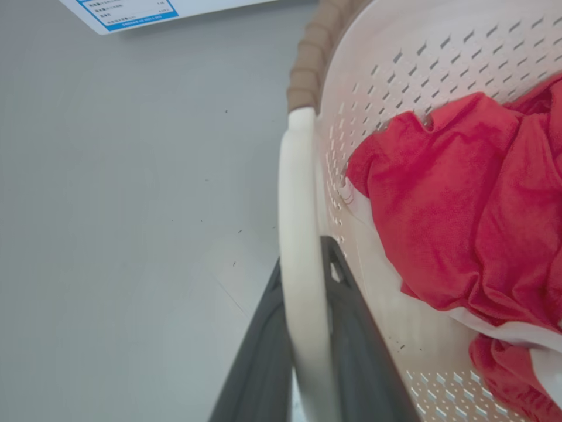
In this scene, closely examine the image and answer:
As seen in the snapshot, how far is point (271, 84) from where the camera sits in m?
0.238

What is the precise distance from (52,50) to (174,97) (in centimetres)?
12.3

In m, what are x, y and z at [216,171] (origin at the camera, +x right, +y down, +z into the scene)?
(-0.053, -0.033, 0.249)

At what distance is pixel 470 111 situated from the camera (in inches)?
7.13

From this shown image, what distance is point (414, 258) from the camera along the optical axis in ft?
0.581

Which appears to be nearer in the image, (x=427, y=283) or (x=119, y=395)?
(x=427, y=283)

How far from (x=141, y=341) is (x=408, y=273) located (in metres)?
0.216

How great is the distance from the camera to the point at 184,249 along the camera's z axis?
24.5cm

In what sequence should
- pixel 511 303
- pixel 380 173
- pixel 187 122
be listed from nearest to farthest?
pixel 511 303
pixel 380 173
pixel 187 122

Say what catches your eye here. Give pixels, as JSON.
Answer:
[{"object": "blue-bordered label", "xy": [137, 11]}]

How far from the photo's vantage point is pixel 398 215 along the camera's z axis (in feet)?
0.609

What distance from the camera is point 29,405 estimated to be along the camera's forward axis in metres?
0.254

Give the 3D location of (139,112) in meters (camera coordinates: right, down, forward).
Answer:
(-0.124, -0.086, 0.269)

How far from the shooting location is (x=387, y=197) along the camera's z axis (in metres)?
0.191

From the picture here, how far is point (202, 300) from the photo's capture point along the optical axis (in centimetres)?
23.7

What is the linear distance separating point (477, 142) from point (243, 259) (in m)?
0.191

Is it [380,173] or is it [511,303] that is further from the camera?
[380,173]

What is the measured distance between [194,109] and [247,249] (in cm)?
13.0
